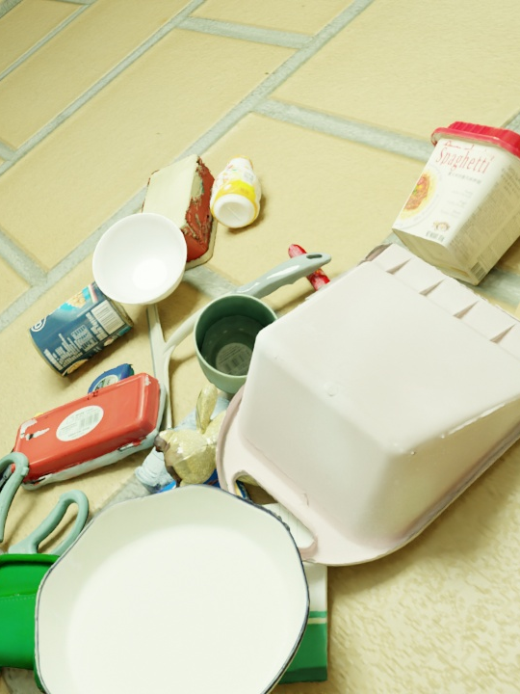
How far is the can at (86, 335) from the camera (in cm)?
109.3
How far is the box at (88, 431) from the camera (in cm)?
96.6
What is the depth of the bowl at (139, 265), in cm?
107.8
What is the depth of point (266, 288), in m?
0.958
